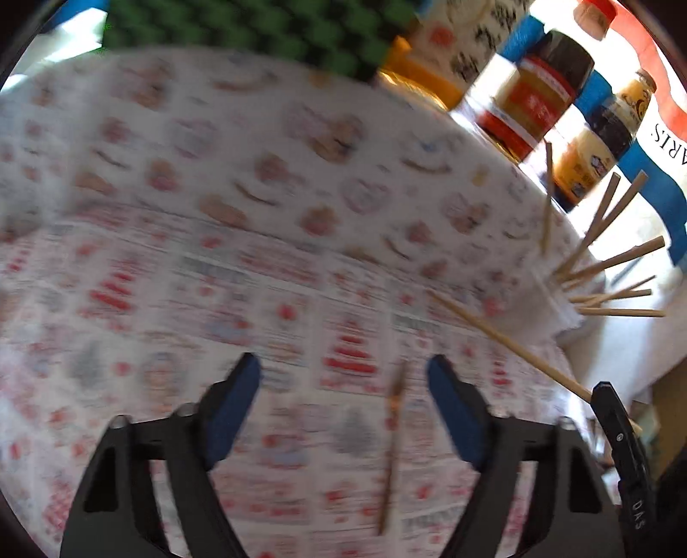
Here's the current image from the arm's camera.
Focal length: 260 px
[request] Point (300, 428) and the bench near (301, 215): which is further from the camera?
[reply] The bench near (301, 215) is farther.
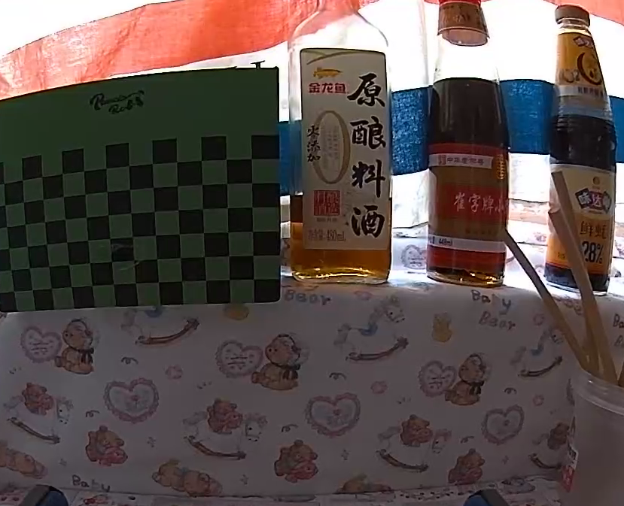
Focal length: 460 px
[request] Point (418, 379) and the green checkerboard card near (137, 193): which is further from the camera?
[reply] Point (418, 379) is farther.
